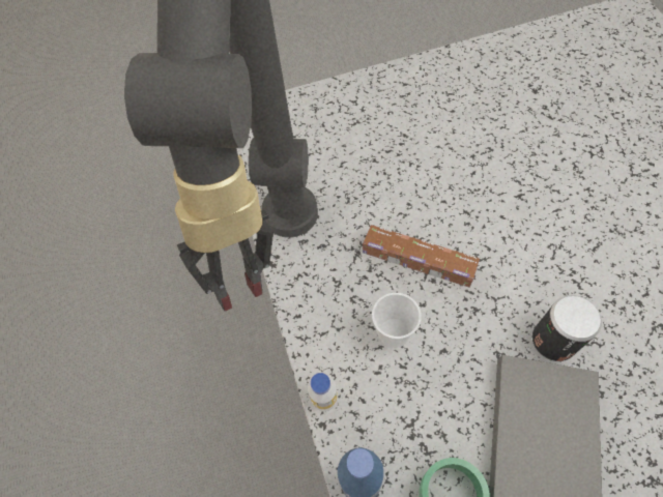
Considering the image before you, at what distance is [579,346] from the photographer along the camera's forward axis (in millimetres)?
804

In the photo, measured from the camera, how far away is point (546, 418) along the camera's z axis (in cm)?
79.9

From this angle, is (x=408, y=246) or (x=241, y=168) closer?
(x=241, y=168)

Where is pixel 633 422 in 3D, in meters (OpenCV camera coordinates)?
(0.467, 0.270, 0.824)

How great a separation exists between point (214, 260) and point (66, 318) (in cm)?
134.0

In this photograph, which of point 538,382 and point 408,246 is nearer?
point 538,382

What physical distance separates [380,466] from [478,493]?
199mm

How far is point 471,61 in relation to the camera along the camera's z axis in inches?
47.89

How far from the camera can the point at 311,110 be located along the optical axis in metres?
1.171

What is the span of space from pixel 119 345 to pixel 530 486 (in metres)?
1.293

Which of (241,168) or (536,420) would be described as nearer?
(241,168)

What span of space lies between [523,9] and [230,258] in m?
1.651

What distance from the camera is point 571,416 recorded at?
0.798 meters

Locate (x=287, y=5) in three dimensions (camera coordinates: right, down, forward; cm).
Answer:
(-19.7, -108.5, 237.9)

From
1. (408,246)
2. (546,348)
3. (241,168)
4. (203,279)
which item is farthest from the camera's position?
(408,246)

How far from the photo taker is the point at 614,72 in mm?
1176

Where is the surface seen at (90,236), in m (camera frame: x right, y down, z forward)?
(-0.834, -0.041, 1.843)

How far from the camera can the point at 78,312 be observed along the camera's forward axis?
170.7cm

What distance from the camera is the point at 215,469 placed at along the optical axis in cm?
145.7

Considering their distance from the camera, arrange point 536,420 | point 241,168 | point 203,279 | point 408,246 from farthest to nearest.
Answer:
point 408,246, point 536,420, point 203,279, point 241,168

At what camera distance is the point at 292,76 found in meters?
2.166

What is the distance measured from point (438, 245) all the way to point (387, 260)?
0.314ft

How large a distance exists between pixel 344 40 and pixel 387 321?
166.6 centimetres
